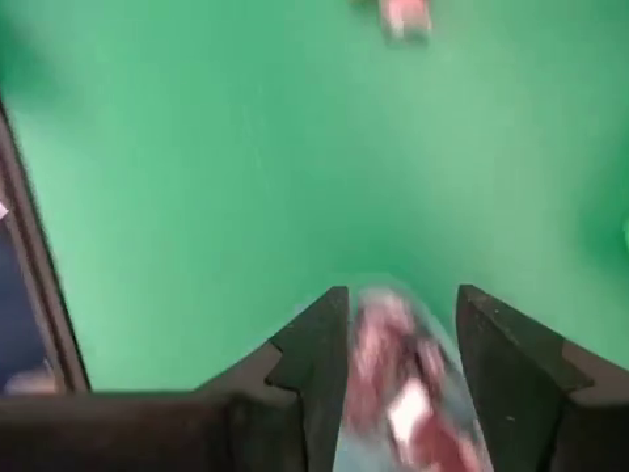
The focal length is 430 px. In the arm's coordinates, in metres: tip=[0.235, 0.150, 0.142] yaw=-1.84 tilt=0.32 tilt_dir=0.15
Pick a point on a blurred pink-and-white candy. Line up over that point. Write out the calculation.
Blurred pink-and-white candy: pixel (388, 374)
Spot straight below the gripper: (413, 251)
Gap right in the image ≈ -0.013 m
Gap up in the image ≈ -0.071 m
Image right, in the arm's axes = (cos(yaw), sin(yaw)) = (cos(-1.84), sin(-1.84)) = (-0.266, -0.964)
Image up, in the arm's axes = (-sin(yaw), cos(yaw)) = (0.964, -0.266)
Move = gap right × image right + gap up × image up = -0.013 × (-0.266, -0.964) + (-0.071) × (0.964, -0.266) = (-0.065, 0.031) m
Goal = tip + move = (0.235, 0.150) + (-0.065, 0.031) = (0.170, 0.181) m
Length of the move = √((-0.065)² + 0.031²) = 0.072 m
Lined up before the move (within 0.02 m)? 0.072 ≥ 0.02, so no
